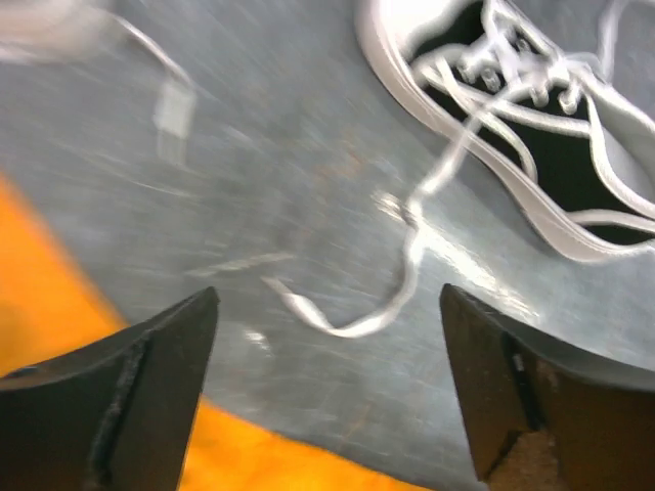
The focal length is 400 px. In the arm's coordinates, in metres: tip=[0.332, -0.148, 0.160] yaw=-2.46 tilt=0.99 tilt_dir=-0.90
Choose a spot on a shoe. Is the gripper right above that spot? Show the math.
Shoe: at (569, 147)
Spot straight below the gripper: (330, 294)
Gap right in the image ≈ 0.141 m
Gap up in the image ≈ 0.085 m
Image right, in the arm's axes = (cos(yaw), sin(yaw)) = (cos(-2.46), sin(-2.46)) = (-0.777, -0.630)
Image up, in the arm's axes = (-sin(yaw), cos(yaw)) = (0.630, -0.777)
Move = gap right × image right + gap up × image up = 0.141 × (-0.777, -0.630) + 0.085 × (0.630, -0.777) = (-0.056, -0.155) m
New position = tip + move = (0.332, -0.148) + (-0.056, -0.155) = (0.276, -0.303) m
Length of the move = √((-0.056)² + (-0.155)²) = 0.165 m
Lined up (within 0.02 m)? 0.165 ≥ 0.02, so no
